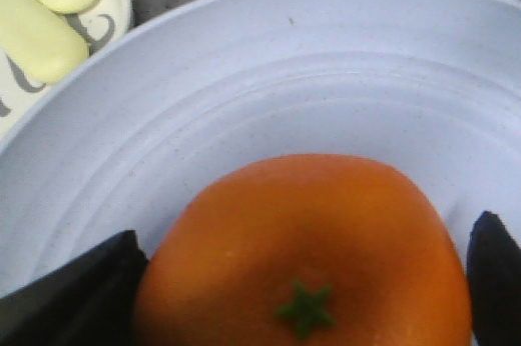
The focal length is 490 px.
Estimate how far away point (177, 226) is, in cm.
10.1
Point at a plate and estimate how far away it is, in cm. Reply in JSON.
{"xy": [448, 81], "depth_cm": 16.3}
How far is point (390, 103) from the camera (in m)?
0.164
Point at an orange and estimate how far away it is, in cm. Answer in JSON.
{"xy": [333, 231], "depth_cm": 9.1}
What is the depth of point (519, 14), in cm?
15.0
